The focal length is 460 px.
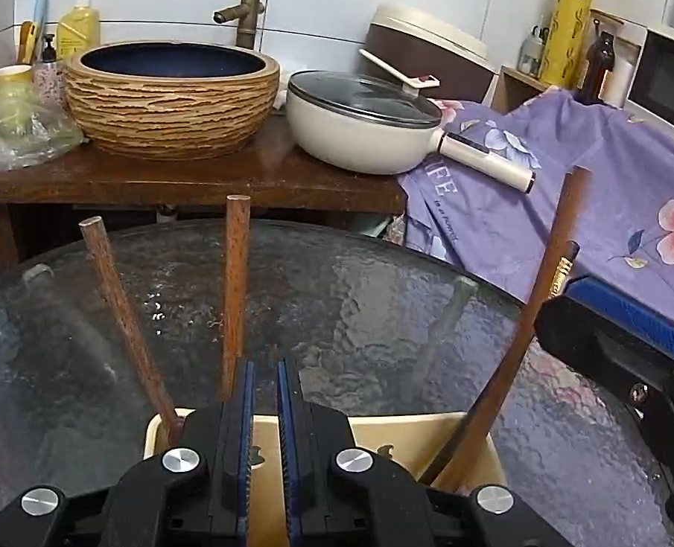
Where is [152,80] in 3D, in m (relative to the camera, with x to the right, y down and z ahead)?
(-0.251, -0.271, 0.563)

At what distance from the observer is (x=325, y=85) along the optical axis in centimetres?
75.8

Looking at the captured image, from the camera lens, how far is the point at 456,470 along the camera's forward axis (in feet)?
0.625

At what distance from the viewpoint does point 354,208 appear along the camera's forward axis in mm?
747

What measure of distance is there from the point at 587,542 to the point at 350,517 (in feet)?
1.221

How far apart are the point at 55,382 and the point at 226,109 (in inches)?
18.64

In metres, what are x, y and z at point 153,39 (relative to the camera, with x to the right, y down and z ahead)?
(-0.399, -0.531, 0.875)

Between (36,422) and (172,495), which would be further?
(36,422)

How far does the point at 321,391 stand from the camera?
0.391 m

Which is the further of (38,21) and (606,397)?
(38,21)

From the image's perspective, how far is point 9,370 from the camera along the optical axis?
0.310 meters

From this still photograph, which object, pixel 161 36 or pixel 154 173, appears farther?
pixel 161 36

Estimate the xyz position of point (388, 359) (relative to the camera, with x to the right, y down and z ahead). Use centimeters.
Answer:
(5.1, 8.4, 44.1)

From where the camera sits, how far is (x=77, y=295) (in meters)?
0.405

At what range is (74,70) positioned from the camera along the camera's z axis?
57.5 centimetres

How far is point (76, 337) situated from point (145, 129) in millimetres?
371

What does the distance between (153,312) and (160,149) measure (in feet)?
1.097

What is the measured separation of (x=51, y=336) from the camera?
1.166ft

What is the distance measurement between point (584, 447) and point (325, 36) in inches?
39.16

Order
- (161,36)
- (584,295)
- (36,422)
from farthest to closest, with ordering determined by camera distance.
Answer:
(161,36) → (36,422) → (584,295)

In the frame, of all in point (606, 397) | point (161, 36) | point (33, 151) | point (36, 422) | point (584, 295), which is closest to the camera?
point (584, 295)

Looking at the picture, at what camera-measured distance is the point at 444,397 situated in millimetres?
415

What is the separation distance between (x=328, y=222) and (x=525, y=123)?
1.935 feet
